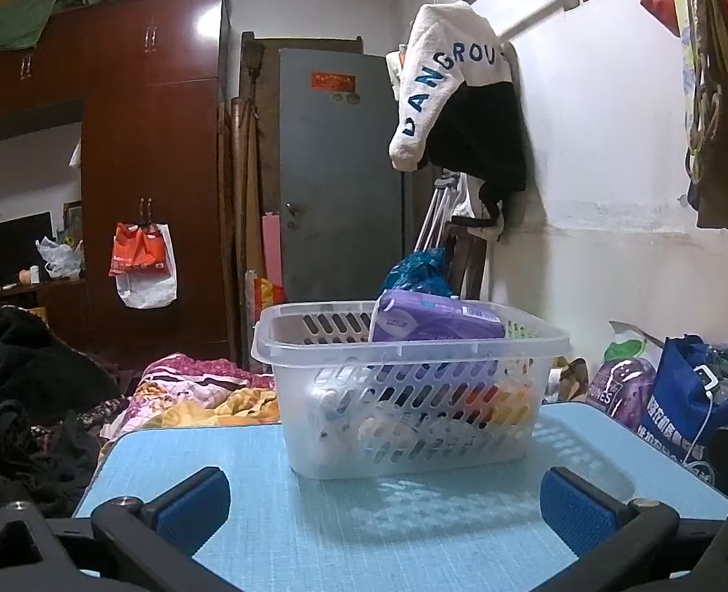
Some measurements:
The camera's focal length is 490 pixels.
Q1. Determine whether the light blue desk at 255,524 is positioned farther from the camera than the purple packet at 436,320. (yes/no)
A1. no

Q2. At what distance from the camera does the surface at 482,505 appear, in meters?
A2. 0.370m

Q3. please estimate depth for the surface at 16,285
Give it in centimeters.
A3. 226.8cm

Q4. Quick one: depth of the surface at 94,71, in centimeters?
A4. 214.0cm

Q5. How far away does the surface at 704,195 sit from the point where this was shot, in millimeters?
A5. 582mm

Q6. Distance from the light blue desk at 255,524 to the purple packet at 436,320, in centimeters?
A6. 23.5cm

